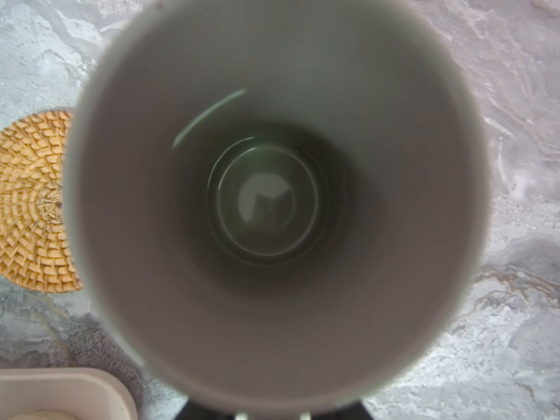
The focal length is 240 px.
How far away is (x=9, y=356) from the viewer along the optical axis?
147 millimetres

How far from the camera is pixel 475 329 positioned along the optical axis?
0.573ft

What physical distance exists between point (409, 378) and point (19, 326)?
0.263 meters

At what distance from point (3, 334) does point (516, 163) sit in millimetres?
365

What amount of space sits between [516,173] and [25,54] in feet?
1.131

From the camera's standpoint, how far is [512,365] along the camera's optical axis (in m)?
0.177

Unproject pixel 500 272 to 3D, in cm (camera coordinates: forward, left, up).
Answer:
(17.6, -15.8, -4.2)

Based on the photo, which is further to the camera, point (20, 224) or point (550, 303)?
point (550, 303)

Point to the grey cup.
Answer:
(272, 204)

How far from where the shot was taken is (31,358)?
14.8 cm

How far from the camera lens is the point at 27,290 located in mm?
148

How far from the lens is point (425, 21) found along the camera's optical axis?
169mm

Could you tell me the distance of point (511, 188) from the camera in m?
0.176

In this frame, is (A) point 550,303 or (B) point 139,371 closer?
(B) point 139,371

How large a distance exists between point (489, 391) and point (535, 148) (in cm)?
16.8

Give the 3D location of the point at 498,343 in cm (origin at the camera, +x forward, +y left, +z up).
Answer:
(17.6, -15.6, -9.0)

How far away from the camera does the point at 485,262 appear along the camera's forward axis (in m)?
0.175
